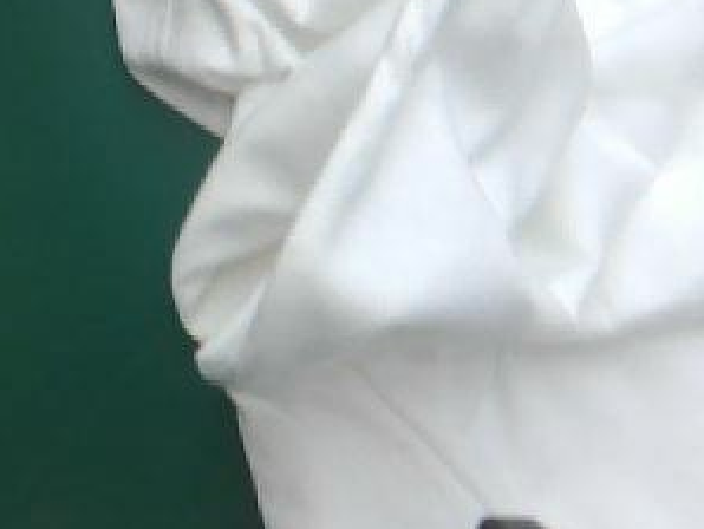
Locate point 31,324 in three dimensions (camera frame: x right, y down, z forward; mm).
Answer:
(-96, 18, 344)

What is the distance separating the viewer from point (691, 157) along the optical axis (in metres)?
0.331

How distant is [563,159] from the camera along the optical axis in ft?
1.089

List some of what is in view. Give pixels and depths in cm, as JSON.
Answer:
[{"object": "T-shirt", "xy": [646, 260], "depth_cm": 32.2}]

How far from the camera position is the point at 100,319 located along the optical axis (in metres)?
0.342

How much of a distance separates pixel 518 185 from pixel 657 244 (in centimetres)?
3.9

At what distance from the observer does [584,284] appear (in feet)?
1.055

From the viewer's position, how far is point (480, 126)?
1.055 feet

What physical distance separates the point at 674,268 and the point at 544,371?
4.3 centimetres

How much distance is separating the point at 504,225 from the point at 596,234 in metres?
0.028

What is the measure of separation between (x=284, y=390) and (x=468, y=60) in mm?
104

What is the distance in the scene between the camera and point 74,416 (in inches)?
13.33

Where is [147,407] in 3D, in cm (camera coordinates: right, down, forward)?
(-6.0, 4.2, 33.7)

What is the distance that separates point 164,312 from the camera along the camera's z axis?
340mm

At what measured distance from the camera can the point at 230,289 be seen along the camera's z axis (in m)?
0.334
